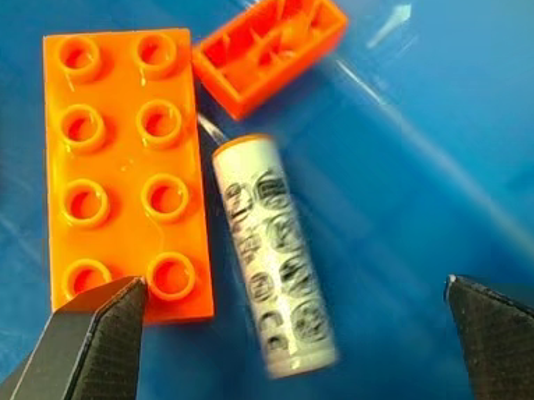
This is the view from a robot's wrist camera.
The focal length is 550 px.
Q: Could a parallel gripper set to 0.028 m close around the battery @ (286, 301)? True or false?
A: true
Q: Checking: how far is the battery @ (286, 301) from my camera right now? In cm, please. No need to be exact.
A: approximately 11 cm
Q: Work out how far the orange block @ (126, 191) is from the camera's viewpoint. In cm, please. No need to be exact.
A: approximately 11 cm
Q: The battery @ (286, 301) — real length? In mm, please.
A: approximately 50 mm
